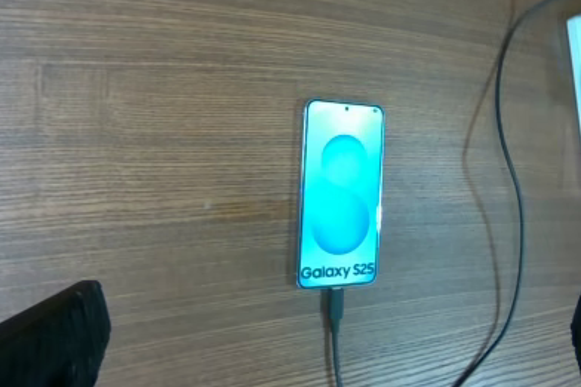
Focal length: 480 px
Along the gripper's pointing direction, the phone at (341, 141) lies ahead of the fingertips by 27 cm.
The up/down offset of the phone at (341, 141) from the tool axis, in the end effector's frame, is 10 cm down.
